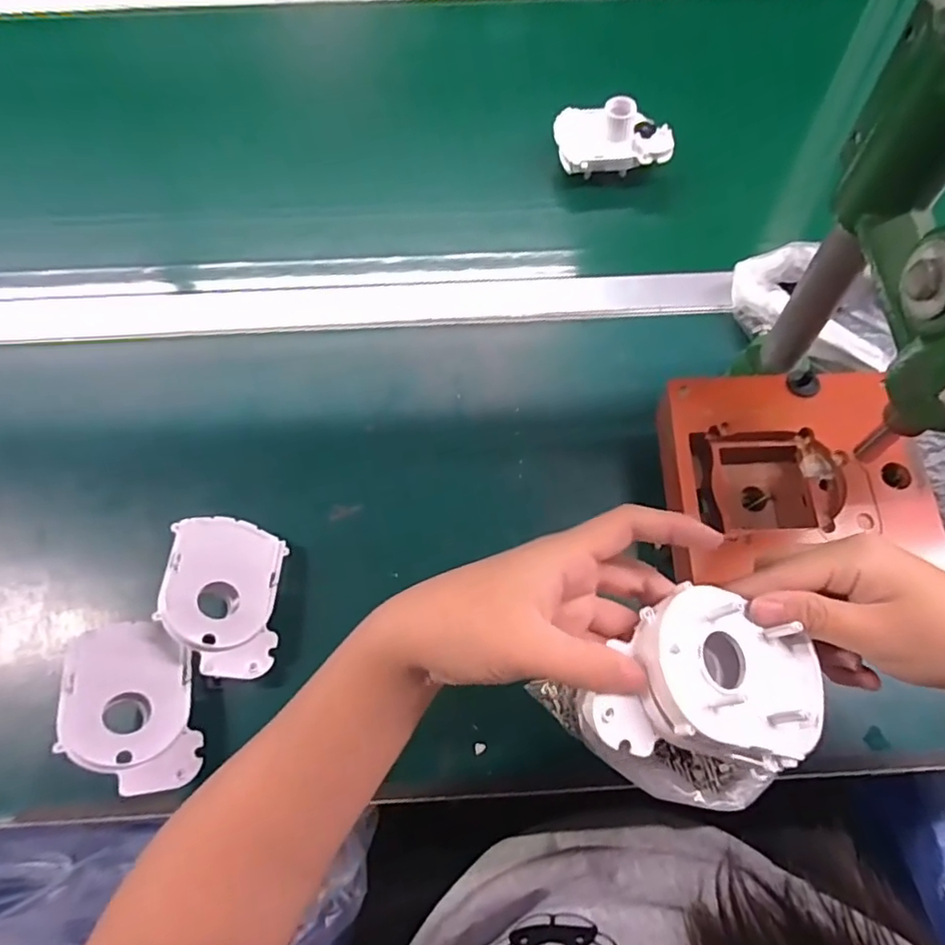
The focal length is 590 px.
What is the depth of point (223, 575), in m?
0.379
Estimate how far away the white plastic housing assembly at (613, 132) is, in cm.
53.2
